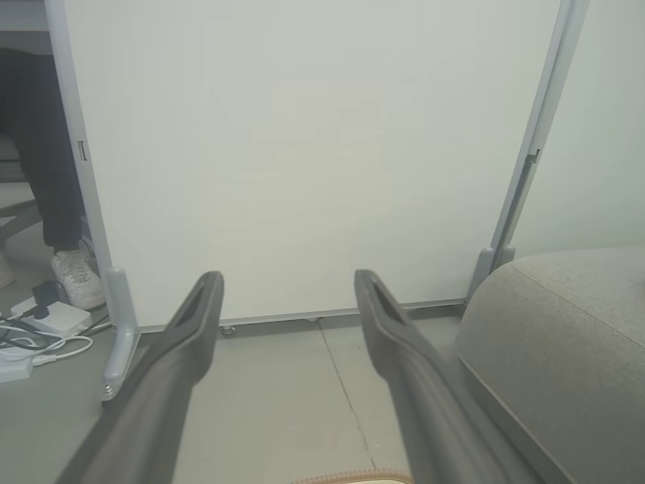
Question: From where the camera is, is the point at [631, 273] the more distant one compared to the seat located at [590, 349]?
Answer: yes

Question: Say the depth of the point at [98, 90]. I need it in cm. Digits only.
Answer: 49

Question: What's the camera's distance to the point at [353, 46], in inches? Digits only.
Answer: 23

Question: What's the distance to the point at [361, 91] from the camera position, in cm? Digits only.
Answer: 63

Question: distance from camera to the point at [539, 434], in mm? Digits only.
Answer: 522

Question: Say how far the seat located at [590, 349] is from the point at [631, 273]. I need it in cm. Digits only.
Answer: 17

